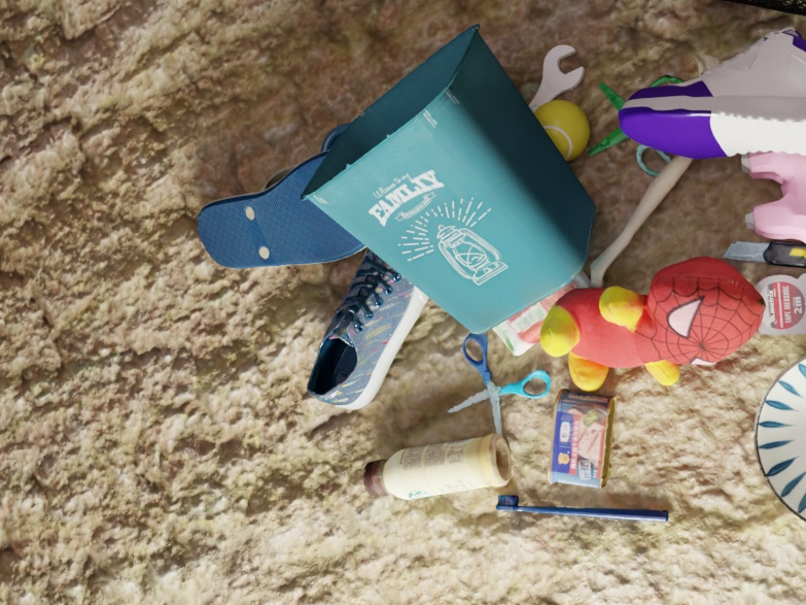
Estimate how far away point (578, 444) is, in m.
0.964
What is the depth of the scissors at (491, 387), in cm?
104.4
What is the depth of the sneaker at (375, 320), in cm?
104.9
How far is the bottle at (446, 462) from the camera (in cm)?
103.9
